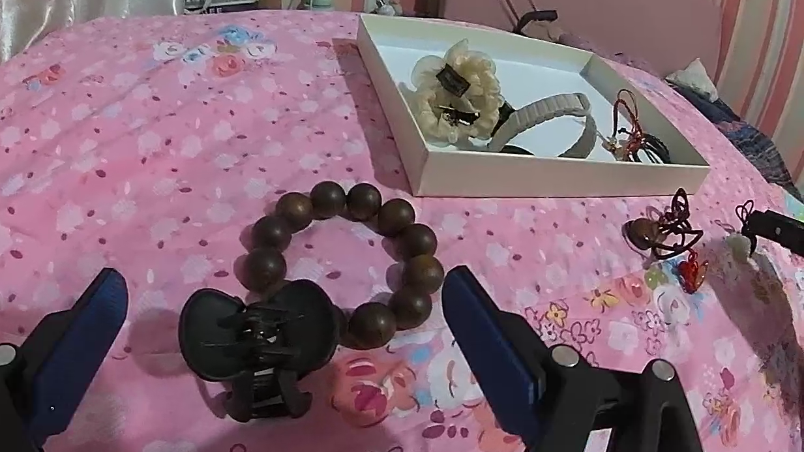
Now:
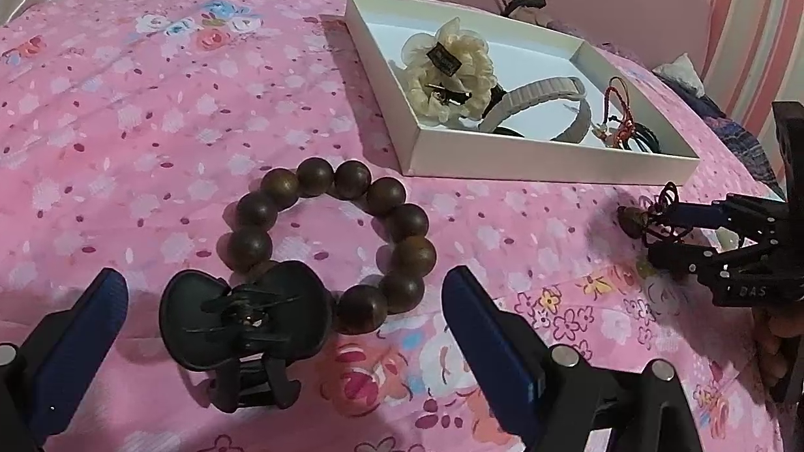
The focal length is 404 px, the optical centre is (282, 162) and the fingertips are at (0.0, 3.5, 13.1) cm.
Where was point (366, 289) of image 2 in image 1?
[376, 306]
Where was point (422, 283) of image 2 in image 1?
[430, 300]
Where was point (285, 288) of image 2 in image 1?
[295, 305]
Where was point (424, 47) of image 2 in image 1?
[433, 69]
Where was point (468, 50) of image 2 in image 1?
[476, 71]
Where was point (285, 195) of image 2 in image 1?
[299, 218]
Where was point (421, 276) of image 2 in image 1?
[429, 293]
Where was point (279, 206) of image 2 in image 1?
[293, 228]
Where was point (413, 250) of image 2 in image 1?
[421, 268]
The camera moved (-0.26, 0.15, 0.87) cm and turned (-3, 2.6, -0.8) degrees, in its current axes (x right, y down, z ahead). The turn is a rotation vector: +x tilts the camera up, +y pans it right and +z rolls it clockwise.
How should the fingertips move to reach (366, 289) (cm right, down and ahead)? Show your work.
Match in image 1: (376, 306)
Lens distortion: small
Without the rotation = (376, 306) rotated by (3, -2.6, 0.8) degrees = (354, 282)
Disparity in x = 354 - 366 = -12 px
Pixels from centre = 354 - 282 = 72 px
Depth = (focal length * move right - pixels from centre * move ahead) / disparity = (404 * (-0.26) - 72 * 0.87) / (-12) = (-105.04 - 62.64) / (-12) = -167.68 / (-12) = 14.0 cm
Right of the camera: about 3.1 cm
Down from the camera: about 4.7 cm
Offset = (right, down, depth) - fingertips = (3.1, 4.7, 14.0) - (0.0, 3.5, 13.1) = (3.1, 1.2, 0.9) cm
Between the fingers? maybe
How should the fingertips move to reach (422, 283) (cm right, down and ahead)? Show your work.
Match in image 1: (430, 300)
Lens distortion: too large to triangulate
Estimated depth: about 15.4 cm
Right of the camera: about 5.8 cm
Down from the camera: about 5.0 cm
Offset = (right, down, depth) - fingertips = (5.8, 5.0, 15.4) - (0.0, 3.5, 13.1) = (5.8, 1.5, 2.3) cm
Between the fingers? no
